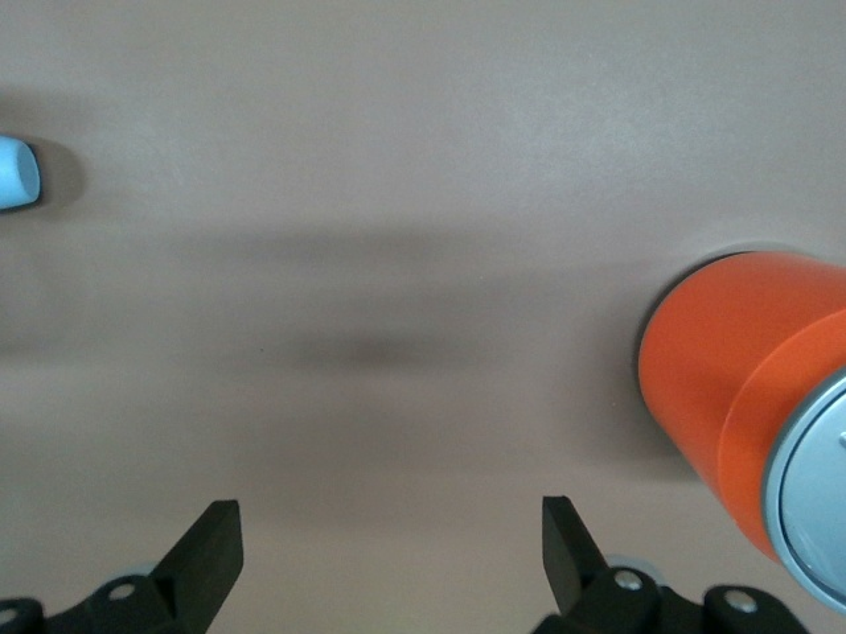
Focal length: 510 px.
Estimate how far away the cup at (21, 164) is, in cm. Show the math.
Physical size ~ 5.8 cm
Edge pixels: (21, 140), (21, 208)
Size in the image = 208 - 140 = 68 px
Depth = focal length * physical size / size in the image = 510 * 5.8 / 68 = 43.5 cm
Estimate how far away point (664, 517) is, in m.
0.482
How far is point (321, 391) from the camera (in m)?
0.489
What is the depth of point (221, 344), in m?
0.488
